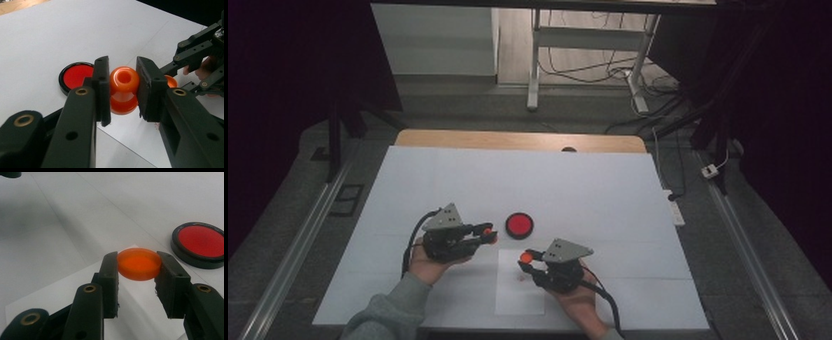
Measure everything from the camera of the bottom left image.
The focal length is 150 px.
Question: Order the spot at <41, 224> and the spot at <176, 234> by distance to the camera: which is closest?
Answer: The spot at <176, 234>, it seems.

Question: am i right that the spot at <87, 232> is further from camera than the spot at <145, 327>
Answer: Yes.

Question: How far from the spot at <11, 266> is the spot at <112, 222> (millimeters)? No need to be exact.
Answer: Just about 135 mm.

Question: What is the direct line distance between the spot at <176, 234> and the spot at <41, 224> (millimeters)? No need to be exact.
Answer: Around 186 mm.

